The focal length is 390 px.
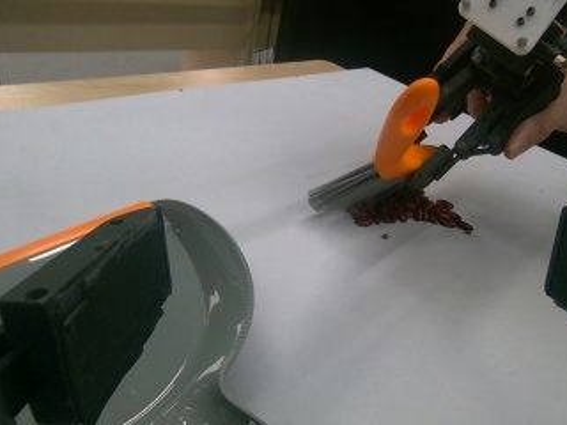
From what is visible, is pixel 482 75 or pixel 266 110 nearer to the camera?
pixel 482 75

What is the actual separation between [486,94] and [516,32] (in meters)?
0.08

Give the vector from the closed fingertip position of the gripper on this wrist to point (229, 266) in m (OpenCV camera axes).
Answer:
(-0.049, 0.028, 0.104)

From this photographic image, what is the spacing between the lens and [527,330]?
0.24 m

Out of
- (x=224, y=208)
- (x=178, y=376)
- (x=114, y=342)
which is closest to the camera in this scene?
(x=114, y=342)

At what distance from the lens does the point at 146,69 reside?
1.62 m

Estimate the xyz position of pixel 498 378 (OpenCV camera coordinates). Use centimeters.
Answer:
(12.5, 9.7, 21.3)

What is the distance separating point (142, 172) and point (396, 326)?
224 millimetres

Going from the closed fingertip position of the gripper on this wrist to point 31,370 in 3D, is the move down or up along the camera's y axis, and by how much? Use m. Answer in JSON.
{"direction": "down", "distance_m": 0.022}

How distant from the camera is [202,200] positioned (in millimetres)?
300

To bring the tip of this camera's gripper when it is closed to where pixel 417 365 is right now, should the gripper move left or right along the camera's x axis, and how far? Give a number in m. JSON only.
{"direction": "right", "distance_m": 0.056}

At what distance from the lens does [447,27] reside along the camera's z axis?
2.928 ft

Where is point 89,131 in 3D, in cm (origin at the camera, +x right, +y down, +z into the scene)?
(-16.9, -7.1, 35.2)

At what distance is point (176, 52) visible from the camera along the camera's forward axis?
166.4 centimetres

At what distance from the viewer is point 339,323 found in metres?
0.23

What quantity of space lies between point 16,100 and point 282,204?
11.75 inches

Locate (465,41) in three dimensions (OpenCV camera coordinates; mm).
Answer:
(134, -126, 272)

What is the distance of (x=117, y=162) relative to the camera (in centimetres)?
32.2

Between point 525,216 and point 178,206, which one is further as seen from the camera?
point 525,216

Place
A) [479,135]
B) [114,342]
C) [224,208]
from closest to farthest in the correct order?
[114,342]
[479,135]
[224,208]

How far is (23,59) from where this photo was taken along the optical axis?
1.34m

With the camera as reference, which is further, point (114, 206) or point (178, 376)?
point (114, 206)

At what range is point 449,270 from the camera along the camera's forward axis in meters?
0.28

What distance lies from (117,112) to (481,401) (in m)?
0.39

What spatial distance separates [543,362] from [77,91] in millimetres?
505

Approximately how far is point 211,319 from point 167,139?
8.44 inches

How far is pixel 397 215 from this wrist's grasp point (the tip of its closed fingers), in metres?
0.23
